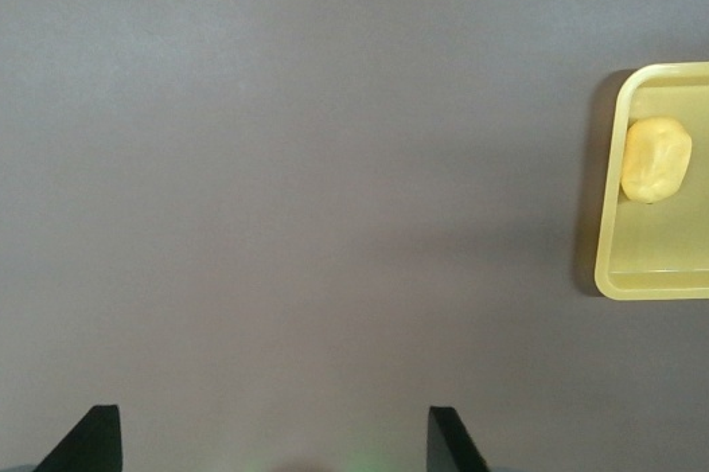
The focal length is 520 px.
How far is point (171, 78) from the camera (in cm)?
57.4
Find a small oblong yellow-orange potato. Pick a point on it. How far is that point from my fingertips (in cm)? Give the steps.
Where the fingertips would meet: pixel (275, 440), depth ≈ 16.4 cm
Small oblong yellow-orange potato: pixel (658, 144), depth ≈ 53.9 cm
Forward = object depth - fingertip depth = 53.9 - 16.4 = 37.5 cm
Right of the fingertips ≈ 37.6 cm
Down from the fingertips ≈ -16.6 cm
Total distance = √(forward² + right² + down²) = √(37.5² + 37.6² + (-16.6)²) = 55.6 cm
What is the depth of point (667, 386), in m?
0.645
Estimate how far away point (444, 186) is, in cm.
59.3
